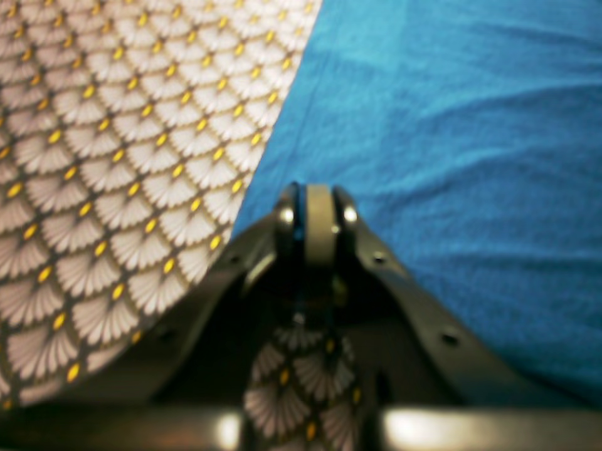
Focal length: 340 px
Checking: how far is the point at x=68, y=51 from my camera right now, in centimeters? 25.4cm.
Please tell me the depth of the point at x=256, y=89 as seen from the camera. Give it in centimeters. 26.1cm.
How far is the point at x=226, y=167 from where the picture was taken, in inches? 9.0in.
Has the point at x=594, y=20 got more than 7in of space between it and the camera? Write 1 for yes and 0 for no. 1
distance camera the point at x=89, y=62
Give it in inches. 9.9in.
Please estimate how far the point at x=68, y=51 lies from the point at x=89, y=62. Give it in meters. 0.019m.
